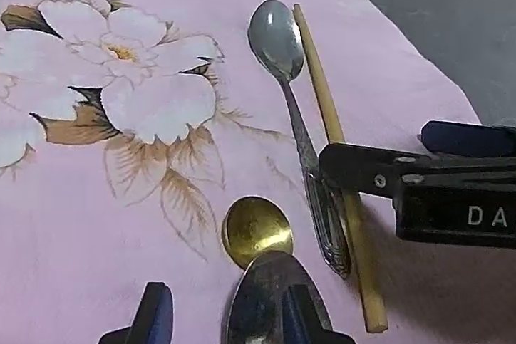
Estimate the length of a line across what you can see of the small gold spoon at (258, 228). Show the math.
Actual size ≈ 2.4 cm
Opposite edges: (222, 240), (287, 219)
Apparent size = sqrt((287 - 222)^2 + (240 - 219)^2) = 68 px
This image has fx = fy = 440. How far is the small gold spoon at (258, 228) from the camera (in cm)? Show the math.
Depth = focal length * actual size / apparent size = 440 * 2.4 / 68 = 15.5 cm
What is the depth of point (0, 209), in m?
0.124
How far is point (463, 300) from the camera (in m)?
0.178
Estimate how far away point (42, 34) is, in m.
0.180
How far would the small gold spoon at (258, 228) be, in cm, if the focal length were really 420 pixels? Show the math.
Depth = focal length * actual size / apparent size = 420 * 2.4 / 68 = 14.8 cm
